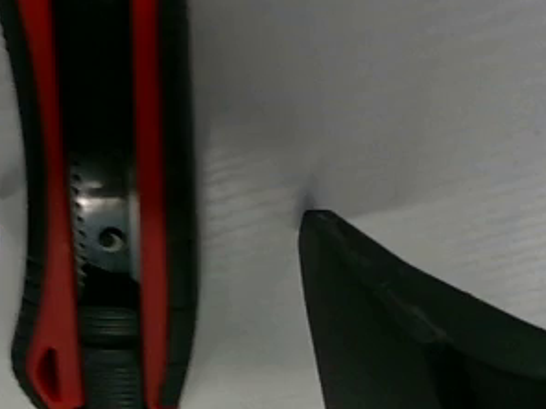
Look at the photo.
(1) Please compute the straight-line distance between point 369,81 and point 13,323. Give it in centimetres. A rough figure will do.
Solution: roughly 10 centimeters
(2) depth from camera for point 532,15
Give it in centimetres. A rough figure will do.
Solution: Depth: 13 centimeters.
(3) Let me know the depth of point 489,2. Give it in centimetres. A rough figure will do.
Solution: Close to 13 centimeters.
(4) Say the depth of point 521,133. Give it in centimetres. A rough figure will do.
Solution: About 14 centimeters from the camera.
